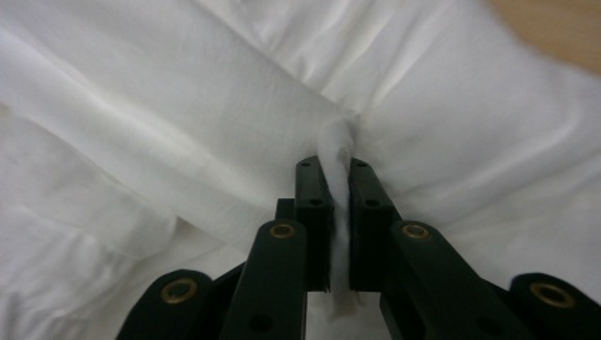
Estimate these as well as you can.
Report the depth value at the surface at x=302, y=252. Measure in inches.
~2.5 inches

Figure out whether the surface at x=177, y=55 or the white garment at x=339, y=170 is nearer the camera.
the white garment at x=339, y=170

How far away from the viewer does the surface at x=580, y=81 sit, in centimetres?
~13.9 centimetres

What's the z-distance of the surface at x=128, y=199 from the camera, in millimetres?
~145 millimetres

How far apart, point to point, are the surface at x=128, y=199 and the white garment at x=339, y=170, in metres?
~0.106 metres

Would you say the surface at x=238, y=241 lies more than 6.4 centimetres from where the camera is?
yes

